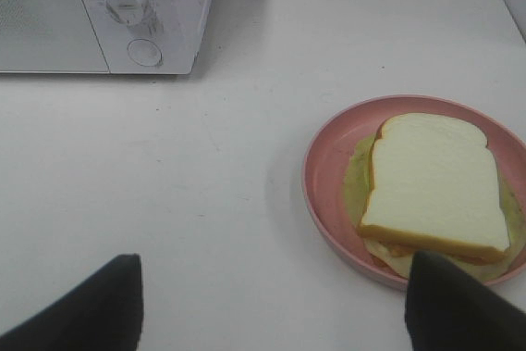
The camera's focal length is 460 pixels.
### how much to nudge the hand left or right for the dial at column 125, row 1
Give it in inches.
5.2 in to the left

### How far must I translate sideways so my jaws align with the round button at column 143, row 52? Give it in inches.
5.2 in to the left

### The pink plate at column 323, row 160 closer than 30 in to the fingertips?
yes

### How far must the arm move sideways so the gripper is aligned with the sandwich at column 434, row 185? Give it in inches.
5.2 in to the right

